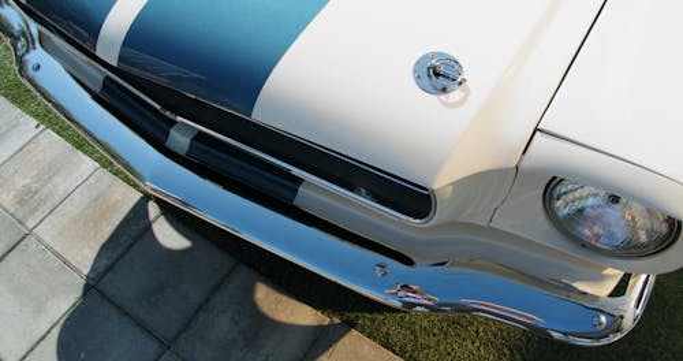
what is distance of the headlight lens at (608, 220) to the camera Answer: 126 centimeters.
Find the depth of the spot at (530, 302). Answer: 135 centimeters.
Let me check the distance from the headlight lens at (608, 220) to the spot at (530, 302). Answer: 18 centimeters.
From the camera, how far is the spot at (659, 136)? Answer: 121 centimeters.
